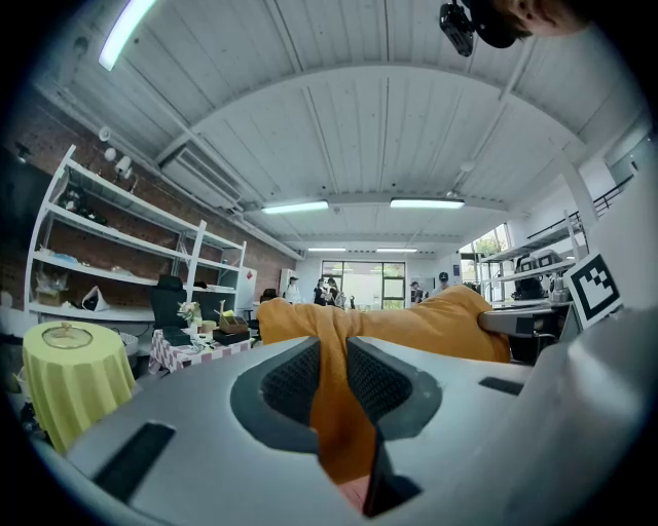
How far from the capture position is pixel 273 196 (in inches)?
112.02

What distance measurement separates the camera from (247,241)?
3696 mm

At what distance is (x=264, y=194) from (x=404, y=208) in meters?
2.814

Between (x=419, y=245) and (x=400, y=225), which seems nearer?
(x=400, y=225)

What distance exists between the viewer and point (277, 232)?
4.716 m

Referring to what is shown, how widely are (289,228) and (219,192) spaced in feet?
7.679

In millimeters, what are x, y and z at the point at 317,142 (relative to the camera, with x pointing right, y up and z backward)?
(-182, 1462, -1635)

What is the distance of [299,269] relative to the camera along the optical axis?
5.271 metres

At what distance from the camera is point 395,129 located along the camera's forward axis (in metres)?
1.370

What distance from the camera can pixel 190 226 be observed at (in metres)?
1.716

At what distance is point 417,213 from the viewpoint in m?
3.090

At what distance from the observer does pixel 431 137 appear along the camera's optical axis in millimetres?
1344

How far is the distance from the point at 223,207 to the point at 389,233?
162.88 inches

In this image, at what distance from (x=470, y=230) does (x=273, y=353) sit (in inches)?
204.85

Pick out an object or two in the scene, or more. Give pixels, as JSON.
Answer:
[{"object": "orange fabric", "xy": [334, 400]}]

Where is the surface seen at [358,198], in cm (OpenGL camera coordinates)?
(45.2, 109.0, -257.5)

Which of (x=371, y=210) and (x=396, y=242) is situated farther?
(x=396, y=242)

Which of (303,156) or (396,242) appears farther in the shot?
(396,242)
